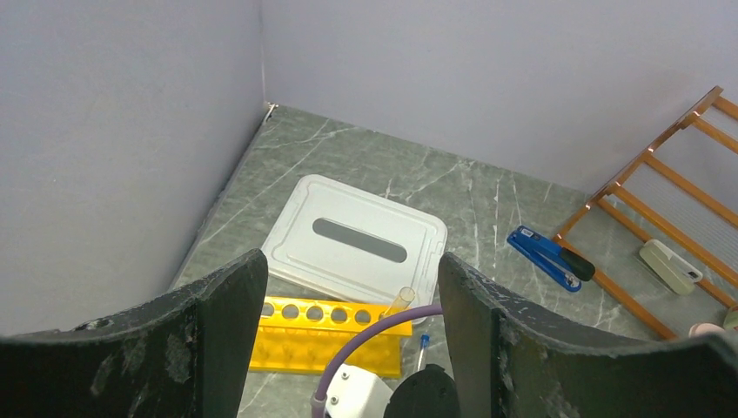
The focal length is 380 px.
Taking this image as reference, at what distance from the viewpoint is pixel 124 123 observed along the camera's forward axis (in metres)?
0.412

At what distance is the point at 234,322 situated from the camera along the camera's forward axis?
111mm

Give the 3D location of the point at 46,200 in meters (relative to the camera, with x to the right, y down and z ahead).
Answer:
(-0.293, -0.010, 0.338)

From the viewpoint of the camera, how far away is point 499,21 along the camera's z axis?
59.1cm

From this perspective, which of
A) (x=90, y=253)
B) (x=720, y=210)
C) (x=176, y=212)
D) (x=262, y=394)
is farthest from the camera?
(x=720, y=210)

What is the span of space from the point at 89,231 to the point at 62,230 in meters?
0.035

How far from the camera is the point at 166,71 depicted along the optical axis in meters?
0.457

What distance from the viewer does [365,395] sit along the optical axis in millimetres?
289

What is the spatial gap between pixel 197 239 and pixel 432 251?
0.403m

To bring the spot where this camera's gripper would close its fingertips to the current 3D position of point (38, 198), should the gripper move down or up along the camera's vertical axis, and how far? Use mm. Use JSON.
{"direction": "up", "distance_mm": 28}

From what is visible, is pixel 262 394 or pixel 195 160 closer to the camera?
pixel 262 394

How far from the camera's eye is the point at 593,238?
75.5 centimetres

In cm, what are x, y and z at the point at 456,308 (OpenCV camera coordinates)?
(2.8, 3.0, 11.7)

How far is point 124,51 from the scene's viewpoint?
1.254 ft

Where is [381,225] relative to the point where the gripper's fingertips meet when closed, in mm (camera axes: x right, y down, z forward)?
(30, 9, 527)

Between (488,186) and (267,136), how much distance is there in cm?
47.0

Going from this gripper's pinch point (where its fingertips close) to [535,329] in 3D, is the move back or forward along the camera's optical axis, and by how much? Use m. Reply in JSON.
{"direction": "back", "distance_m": 0.077}

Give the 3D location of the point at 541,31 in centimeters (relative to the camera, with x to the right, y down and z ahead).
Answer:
(27.5, -28.4, 58.9)

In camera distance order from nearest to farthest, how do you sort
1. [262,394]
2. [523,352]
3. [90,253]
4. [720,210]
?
1. [523,352]
2. [90,253]
3. [262,394]
4. [720,210]

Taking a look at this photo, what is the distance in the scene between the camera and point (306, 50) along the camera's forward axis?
2.327 feet

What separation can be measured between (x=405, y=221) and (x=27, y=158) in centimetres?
52.3

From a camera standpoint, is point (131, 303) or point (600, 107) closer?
point (131, 303)

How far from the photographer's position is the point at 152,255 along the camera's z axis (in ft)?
1.759

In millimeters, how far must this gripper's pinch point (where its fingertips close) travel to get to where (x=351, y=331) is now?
366

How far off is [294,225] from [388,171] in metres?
0.230

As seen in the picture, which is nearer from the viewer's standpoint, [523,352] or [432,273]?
[523,352]

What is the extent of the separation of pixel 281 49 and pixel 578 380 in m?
0.775
